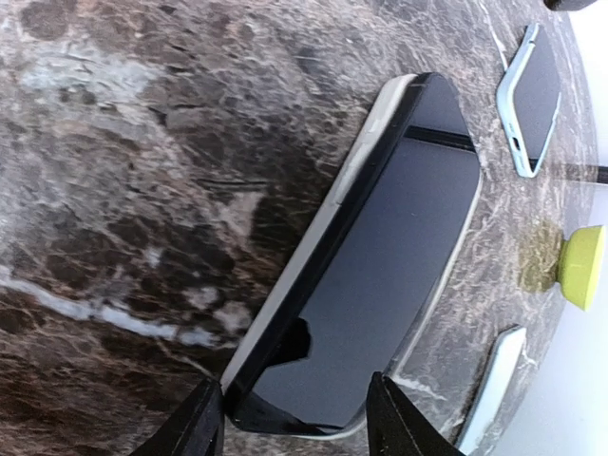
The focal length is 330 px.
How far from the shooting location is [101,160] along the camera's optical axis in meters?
0.075

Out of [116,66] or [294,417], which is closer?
[116,66]

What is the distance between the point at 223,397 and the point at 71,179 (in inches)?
3.21

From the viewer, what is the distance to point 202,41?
3.29 inches

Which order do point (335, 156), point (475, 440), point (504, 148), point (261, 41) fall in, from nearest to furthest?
point (261, 41) → point (335, 156) → point (504, 148) → point (475, 440)

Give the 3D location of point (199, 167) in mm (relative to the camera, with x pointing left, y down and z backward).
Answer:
(28, -18, -90)

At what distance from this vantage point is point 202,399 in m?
0.080

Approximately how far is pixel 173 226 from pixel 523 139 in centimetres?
22.1

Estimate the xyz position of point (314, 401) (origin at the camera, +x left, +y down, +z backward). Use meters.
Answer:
(-0.007, 0.064, -0.109)

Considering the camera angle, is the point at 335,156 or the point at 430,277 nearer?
the point at 335,156

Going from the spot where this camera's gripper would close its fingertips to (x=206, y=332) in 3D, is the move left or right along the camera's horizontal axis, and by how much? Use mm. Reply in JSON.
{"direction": "left", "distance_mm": 29}

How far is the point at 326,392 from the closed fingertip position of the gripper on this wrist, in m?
0.024

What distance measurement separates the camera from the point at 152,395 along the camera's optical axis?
0.300 feet

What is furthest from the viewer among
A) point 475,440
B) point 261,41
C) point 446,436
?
point 475,440

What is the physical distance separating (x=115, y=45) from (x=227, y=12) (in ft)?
0.119

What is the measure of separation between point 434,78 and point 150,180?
0.109m

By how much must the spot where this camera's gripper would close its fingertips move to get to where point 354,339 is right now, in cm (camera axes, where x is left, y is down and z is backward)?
(-2.2, -1.0, -2.4)

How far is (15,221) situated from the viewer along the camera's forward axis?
2.55 inches

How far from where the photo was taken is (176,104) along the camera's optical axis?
84mm

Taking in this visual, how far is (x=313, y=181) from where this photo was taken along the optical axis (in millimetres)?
111

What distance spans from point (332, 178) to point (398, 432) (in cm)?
8.4

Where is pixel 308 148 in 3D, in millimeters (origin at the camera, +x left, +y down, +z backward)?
(-4, -27, -108)

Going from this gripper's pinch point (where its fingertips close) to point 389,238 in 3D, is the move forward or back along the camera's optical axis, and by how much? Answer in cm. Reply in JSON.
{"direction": "forward", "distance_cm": 2.4}

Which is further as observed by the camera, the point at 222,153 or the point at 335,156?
the point at 335,156

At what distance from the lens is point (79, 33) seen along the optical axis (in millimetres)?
65

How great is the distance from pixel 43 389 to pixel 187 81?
10.5 cm

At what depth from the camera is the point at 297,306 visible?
0.101 m
